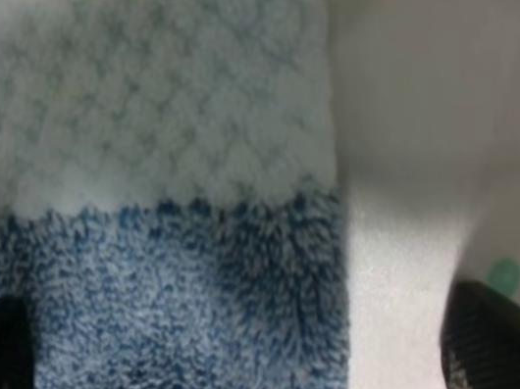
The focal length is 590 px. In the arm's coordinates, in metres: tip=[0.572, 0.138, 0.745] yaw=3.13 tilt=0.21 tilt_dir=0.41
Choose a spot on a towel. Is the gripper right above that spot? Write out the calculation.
Towel: at (115, 145)
Where the gripper would land: (228, 336)
Offset right in the image ~ -0.021 m
Offset up in the image ~ 0.041 m
Image right, in the arm's axes = (cos(yaw), sin(yaw)) = (cos(3.13), sin(3.13)) = (-1.000, 0.012)
Image up, in the arm's axes = (-sin(yaw), cos(yaw)) = (-0.012, -1.000)
Move = offset right * image right + offset up * image up = -0.021 * (-1.000, 0.012) + 0.041 * (-0.012, -1.000) = (0.021, -0.041) m
New position = tip + move = (0.572, 0.138) + (0.021, -0.041) = (0.593, 0.097) m
Length of the move = sqrt(0.021**2 + (-0.041)**2) = 0.046 m
Lined up (within 0.02 m)? 0.046 >= 0.02, so no
